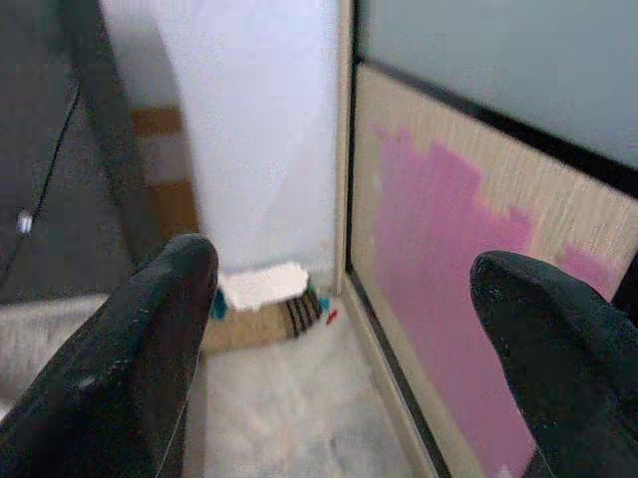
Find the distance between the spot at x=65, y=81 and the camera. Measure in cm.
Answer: approx. 51.4 cm
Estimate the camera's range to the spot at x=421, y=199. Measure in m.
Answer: approx. 0.665 m
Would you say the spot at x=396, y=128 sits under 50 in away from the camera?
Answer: yes
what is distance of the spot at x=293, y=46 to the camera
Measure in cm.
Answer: approx. 93.2 cm
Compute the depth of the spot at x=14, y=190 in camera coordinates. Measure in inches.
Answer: approx. 22.3 in
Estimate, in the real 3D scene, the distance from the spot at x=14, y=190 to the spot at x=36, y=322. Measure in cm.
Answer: approx. 22.0 cm
